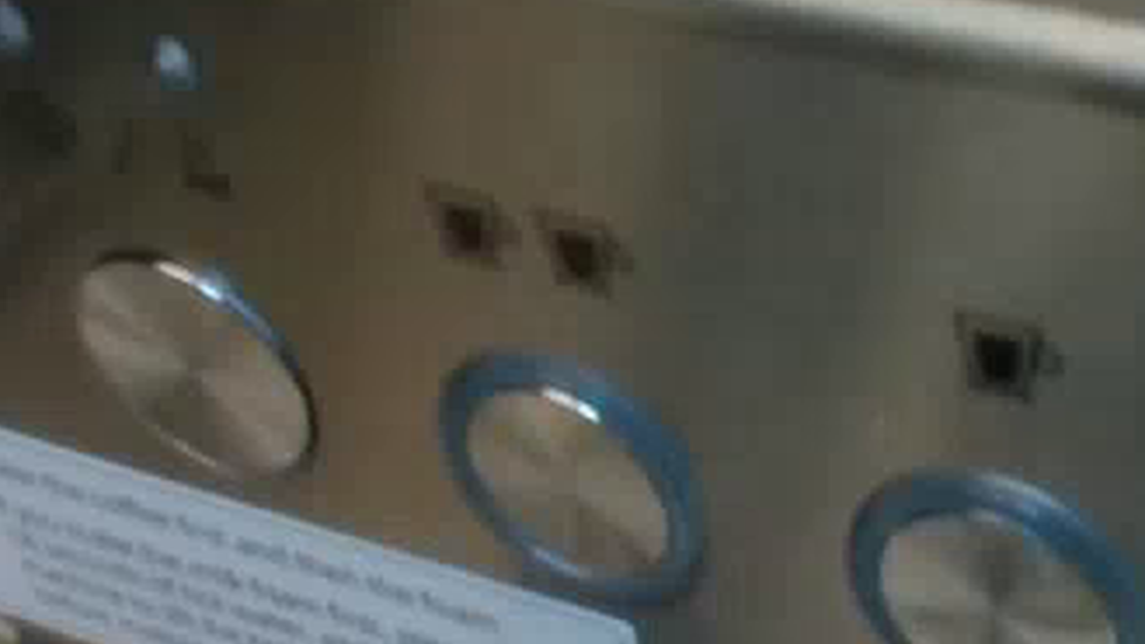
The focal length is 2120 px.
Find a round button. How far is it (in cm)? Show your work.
Pixel: (193, 360)
Endpoints: (99, 267), (293, 462)
Apparent size = √((293 - 99)² + (462 - 267)²) = 275 px
Physical size ≈ 1.9 cm
Distance = focal length · physical size / apparent size = 2120 · 1.9 / 275 = 14.6 cm
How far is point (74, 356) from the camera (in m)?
0.156
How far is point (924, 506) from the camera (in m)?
0.126
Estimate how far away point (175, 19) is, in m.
0.129
